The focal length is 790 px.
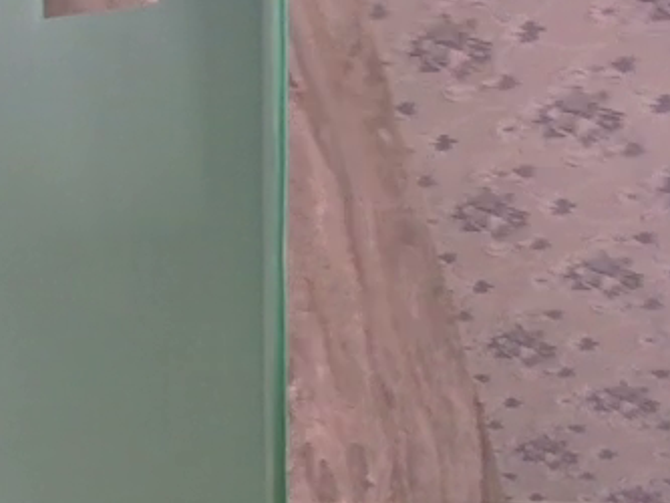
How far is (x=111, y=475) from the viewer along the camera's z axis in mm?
136

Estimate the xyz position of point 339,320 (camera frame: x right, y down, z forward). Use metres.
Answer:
(0.001, 0.035, 0.397)

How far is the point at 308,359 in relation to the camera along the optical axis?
36.4 cm

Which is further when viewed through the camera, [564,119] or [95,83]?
[564,119]

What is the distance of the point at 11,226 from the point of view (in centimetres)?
14.3

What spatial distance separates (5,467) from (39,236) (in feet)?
0.142

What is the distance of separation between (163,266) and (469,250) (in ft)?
1.463

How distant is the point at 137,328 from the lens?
139mm

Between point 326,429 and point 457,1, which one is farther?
point 457,1

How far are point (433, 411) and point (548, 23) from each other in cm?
24.1

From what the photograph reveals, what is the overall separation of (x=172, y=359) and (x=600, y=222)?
43.8 centimetres

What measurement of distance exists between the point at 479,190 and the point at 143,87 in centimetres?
41.8

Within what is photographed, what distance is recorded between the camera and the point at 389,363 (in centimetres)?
45.0

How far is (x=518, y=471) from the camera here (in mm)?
676

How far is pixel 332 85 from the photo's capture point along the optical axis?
1.362ft

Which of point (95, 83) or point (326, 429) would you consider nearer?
point (95, 83)

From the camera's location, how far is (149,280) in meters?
0.139

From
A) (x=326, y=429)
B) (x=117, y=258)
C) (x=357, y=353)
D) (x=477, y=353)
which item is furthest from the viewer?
(x=477, y=353)

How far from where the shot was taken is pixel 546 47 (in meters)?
0.476

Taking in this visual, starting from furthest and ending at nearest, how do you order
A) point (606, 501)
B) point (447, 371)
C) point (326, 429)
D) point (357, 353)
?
point (606, 501) → point (447, 371) → point (357, 353) → point (326, 429)

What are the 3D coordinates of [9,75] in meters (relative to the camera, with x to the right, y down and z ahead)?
(-0.061, -0.033, 0.146)

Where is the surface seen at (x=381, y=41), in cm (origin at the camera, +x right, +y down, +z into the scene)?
(2.7, -12.7, 50.0)

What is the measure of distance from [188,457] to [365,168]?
1.059 feet
